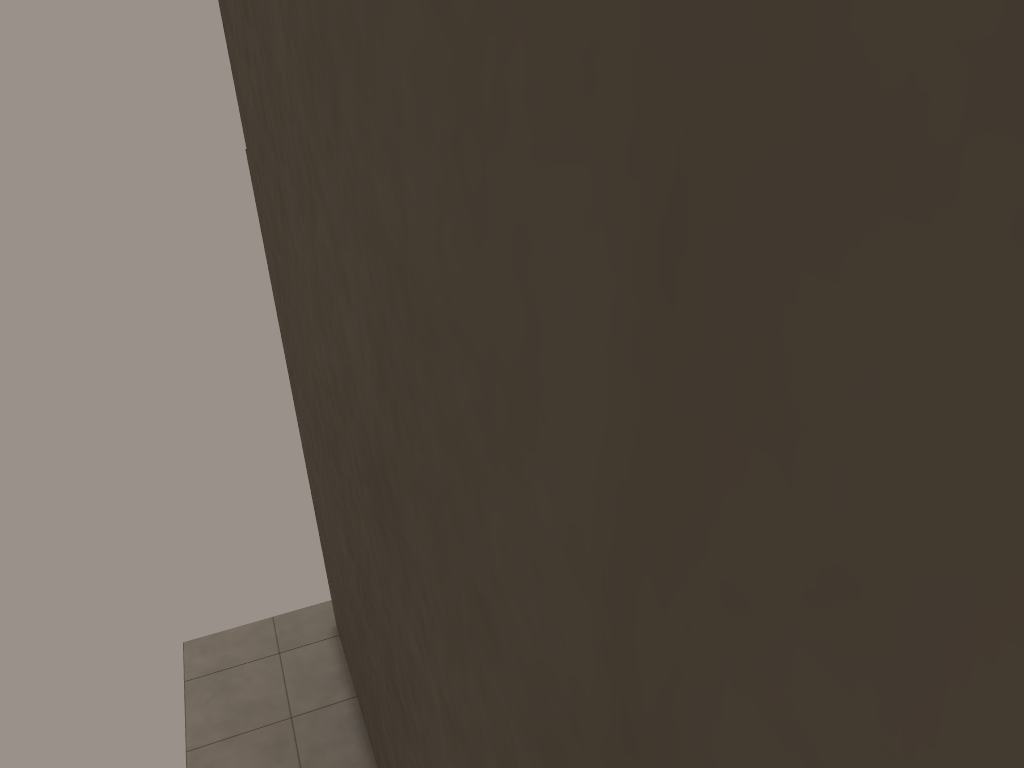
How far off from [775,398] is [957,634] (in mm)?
72

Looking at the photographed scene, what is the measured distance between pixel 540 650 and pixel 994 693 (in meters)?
0.34

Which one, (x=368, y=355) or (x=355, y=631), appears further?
(x=355, y=631)

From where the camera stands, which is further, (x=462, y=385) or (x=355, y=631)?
(x=355, y=631)

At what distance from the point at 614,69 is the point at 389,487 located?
2.404 ft

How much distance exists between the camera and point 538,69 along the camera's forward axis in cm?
32.4

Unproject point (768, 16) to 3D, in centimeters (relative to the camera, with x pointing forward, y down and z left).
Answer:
(19.5, -8.8, -6.2)

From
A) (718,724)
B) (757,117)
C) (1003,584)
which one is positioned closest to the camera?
(1003,584)

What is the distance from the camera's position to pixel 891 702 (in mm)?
204

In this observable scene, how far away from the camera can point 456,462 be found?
598 mm

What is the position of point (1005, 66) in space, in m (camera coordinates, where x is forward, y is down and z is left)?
(0.142, -0.056, -0.086)

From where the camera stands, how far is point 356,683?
2377 mm

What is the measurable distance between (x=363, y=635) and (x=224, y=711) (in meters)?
1.02

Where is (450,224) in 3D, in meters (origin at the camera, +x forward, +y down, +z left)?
(0.486, -0.095, 0.037)

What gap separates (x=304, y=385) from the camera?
1.89m

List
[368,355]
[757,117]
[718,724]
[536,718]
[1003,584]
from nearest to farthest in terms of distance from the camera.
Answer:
[1003,584] < [757,117] < [718,724] < [536,718] < [368,355]

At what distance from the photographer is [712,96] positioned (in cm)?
22.2

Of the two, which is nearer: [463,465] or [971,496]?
[971,496]

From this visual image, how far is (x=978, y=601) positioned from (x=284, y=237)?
1543mm

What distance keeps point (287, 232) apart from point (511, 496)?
3.769 ft

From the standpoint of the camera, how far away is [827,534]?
214 mm

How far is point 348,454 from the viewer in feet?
4.24

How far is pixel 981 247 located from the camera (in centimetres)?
15.4
